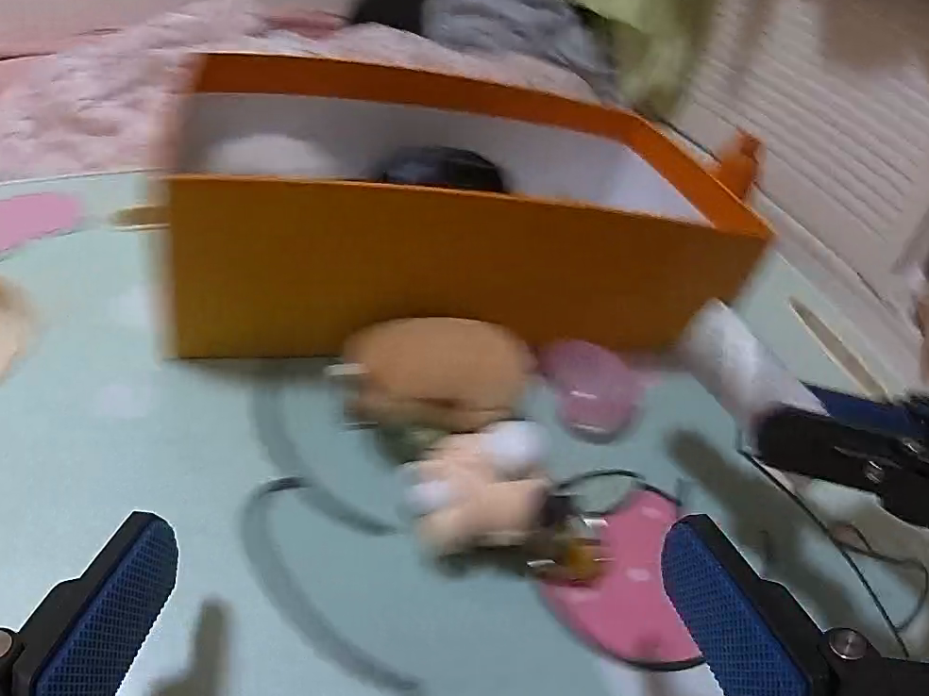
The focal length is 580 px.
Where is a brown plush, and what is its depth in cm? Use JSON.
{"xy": [458, 374], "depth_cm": 15.8}
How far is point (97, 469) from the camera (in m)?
0.150
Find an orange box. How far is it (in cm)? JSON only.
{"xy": [616, 234], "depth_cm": 18.6}
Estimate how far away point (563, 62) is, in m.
1.085
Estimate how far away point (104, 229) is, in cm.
23.5
